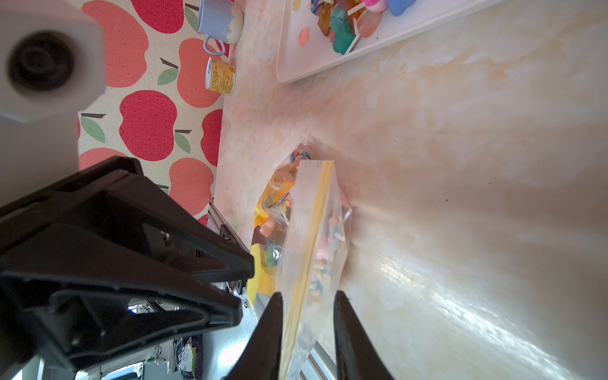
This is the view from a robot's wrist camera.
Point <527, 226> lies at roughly 10.6 centimetres from the camera.
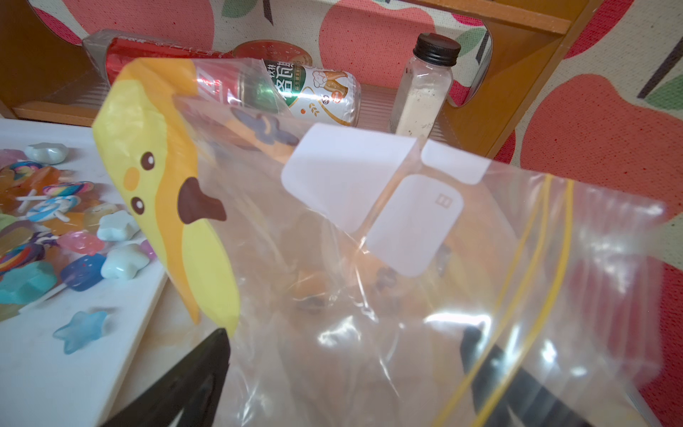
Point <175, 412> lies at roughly 7.0 centimetres from the camera.
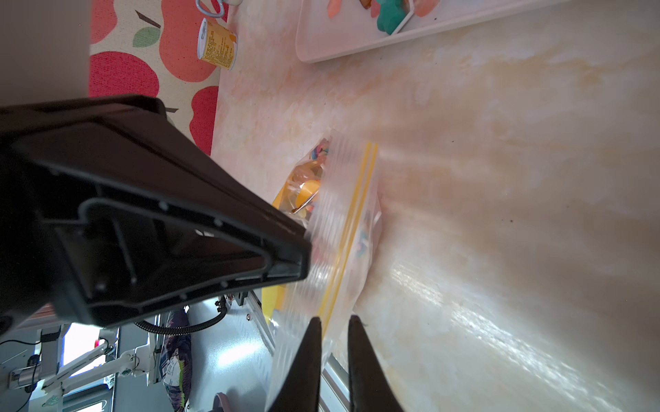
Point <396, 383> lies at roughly 17.8 centimetres from the camera.
